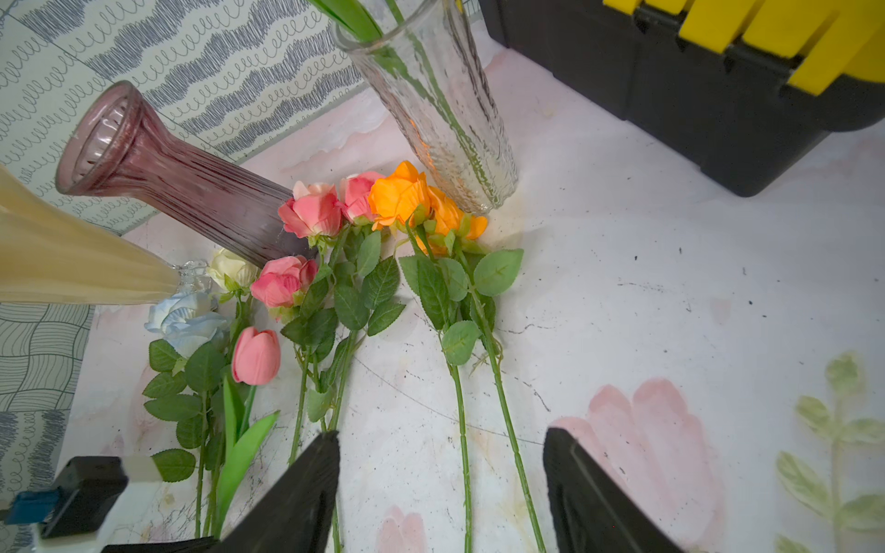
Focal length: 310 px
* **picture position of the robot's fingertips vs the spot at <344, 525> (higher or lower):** higher
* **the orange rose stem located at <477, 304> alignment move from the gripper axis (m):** 0.031 right / 0.054 down
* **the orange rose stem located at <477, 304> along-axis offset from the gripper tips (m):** 0.161
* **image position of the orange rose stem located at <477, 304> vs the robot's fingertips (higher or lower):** higher
